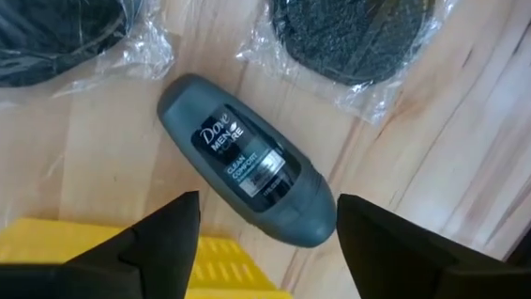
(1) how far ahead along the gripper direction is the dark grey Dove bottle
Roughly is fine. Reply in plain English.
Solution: Approx. 0.04 meters.
